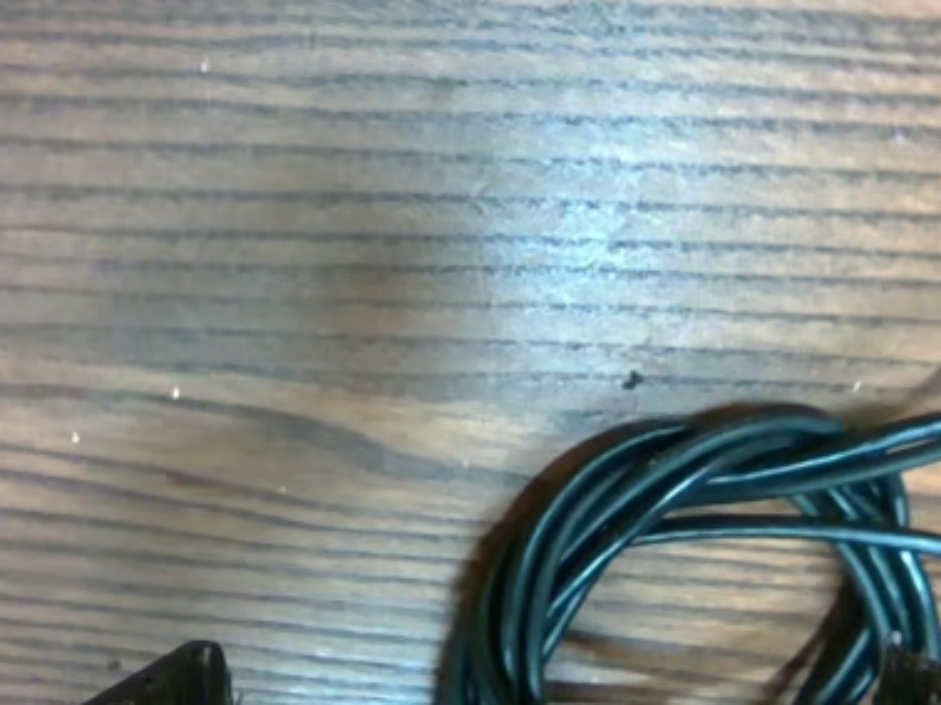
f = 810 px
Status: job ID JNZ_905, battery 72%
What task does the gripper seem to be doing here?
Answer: Possibly reaching for a coiled cable
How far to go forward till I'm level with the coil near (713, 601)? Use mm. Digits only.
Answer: 65
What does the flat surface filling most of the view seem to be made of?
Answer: It seems to be made of wood, or something with a wood-grain finish.
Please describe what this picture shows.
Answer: A dark, shiny cable lies coiled on a brown wood-grain surface, with dark gripper tips just visible at the bottom edge and a bright patch of reflected light above the cable.
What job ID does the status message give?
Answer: JNZ_905
